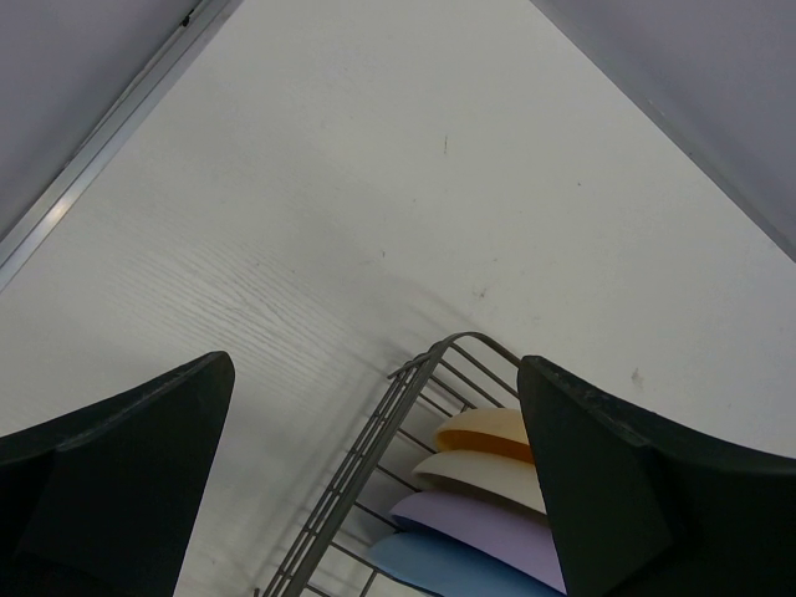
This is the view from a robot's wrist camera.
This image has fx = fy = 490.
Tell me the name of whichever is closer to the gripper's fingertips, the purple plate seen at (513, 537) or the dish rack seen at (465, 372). The purple plate.
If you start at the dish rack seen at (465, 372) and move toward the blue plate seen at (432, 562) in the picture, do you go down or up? Down.
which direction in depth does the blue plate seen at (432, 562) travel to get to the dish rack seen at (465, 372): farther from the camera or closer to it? Farther.
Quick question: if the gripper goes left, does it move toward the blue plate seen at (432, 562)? No.
